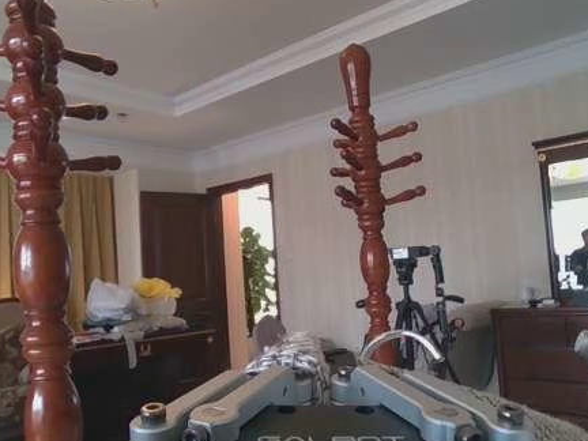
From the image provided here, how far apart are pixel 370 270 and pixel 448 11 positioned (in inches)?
79.03

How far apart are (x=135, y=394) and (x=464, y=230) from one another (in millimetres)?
2623

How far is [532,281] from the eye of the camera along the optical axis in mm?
3469

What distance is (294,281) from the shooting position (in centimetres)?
484.5

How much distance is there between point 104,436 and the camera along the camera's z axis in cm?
355.7

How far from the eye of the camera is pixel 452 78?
12.791 ft

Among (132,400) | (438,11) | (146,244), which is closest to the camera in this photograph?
(438,11)

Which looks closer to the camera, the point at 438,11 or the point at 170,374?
the point at 438,11

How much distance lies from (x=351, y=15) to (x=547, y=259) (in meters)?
1.943

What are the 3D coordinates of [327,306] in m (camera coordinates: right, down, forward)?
(0.286, 0.746, 4.573)

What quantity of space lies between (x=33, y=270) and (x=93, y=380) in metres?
3.060

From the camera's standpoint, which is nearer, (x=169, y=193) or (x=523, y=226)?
(x=523, y=226)

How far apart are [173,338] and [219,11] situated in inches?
83.55

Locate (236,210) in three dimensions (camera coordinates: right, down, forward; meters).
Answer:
(-0.626, -0.106, 5.783)

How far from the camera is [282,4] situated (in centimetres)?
296.1

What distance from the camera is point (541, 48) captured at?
346.9 cm

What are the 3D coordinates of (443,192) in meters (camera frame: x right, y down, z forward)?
(1.090, -0.202, 3.927)

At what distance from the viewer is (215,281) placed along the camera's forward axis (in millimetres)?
5538

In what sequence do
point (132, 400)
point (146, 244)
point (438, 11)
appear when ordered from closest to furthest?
point (438, 11) < point (132, 400) < point (146, 244)

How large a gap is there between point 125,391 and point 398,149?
2.698 metres

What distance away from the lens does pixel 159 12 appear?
2.945 m

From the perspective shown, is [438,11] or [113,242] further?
[113,242]

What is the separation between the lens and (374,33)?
3.129 metres
